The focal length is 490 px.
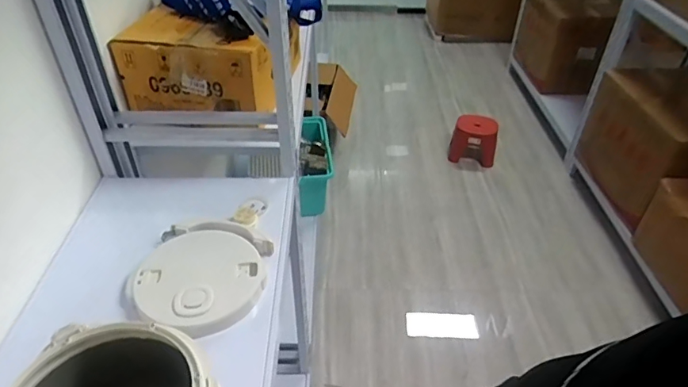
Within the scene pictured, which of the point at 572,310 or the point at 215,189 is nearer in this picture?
the point at 215,189

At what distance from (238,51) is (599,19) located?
171.3 cm

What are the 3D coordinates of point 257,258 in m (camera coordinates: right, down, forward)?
(-0.150, 0.112, 0.842)

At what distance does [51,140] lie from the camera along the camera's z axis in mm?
892

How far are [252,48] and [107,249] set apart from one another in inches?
20.72

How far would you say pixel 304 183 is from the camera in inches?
80.48

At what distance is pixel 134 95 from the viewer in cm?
119.4

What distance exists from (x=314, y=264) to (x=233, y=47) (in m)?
1.11

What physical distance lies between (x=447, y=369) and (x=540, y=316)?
1.457 ft

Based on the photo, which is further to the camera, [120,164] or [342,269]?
[342,269]

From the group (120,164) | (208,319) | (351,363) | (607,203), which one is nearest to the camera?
(208,319)

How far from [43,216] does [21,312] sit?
6.63 inches

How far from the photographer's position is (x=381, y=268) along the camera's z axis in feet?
7.18

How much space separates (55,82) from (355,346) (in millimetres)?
1387

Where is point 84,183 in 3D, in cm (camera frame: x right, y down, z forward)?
(-51.9, -2.0, 97.4)

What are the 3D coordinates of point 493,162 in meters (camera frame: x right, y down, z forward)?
(0.819, -0.167, 2.670)

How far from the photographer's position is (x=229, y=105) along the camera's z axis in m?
1.18

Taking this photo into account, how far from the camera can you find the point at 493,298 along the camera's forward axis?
200.4cm

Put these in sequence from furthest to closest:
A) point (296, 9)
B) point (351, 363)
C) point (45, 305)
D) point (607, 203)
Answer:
1. point (607, 203)
2. point (351, 363)
3. point (296, 9)
4. point (45, 305)

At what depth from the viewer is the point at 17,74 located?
0.81 meters

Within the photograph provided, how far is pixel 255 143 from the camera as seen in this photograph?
106.1cm

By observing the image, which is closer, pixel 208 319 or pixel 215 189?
pixel 208 319

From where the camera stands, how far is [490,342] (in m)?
1.96
